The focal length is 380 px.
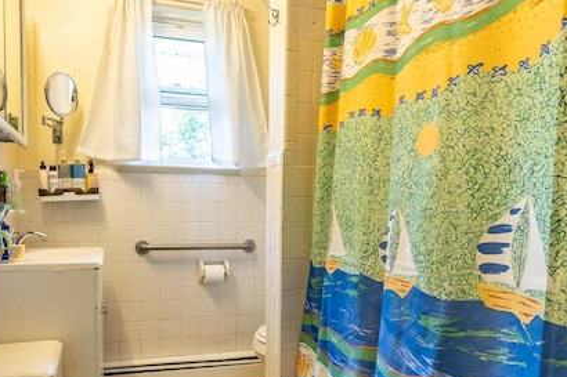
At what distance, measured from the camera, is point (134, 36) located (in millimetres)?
2037

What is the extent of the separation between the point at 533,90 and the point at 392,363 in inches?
25.1

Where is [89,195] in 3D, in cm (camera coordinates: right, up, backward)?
(-108, -3, -199)

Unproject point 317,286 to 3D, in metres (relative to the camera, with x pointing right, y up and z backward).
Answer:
(0.10, -0.32, -1.31)

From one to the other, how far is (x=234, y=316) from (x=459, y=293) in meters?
1.84

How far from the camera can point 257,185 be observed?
2.44m

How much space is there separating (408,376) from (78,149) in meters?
1.91

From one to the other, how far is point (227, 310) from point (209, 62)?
1.54 meters

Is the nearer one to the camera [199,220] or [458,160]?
[458,160]

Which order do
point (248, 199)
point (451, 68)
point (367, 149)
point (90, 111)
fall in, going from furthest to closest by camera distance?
point (248, 199) > point (90, 111) > point (367, 149) > point (451, 68)

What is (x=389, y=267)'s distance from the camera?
0.94 metres

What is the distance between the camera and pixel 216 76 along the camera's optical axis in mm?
2249

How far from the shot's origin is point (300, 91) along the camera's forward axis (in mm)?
1314

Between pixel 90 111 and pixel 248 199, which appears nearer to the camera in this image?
pixel 90 111

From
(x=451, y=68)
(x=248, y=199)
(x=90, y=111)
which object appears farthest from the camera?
(x=248, y=199)

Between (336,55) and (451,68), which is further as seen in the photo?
(336,55)

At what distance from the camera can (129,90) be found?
204 centimetres

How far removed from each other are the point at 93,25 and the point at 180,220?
128 centimetres

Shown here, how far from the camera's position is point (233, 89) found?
2257 mm

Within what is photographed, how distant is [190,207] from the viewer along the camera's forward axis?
2276 millimetres

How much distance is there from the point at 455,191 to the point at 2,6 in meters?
1.93

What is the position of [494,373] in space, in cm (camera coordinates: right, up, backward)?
(37, -32, -75)

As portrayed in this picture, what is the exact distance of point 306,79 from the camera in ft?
4.33
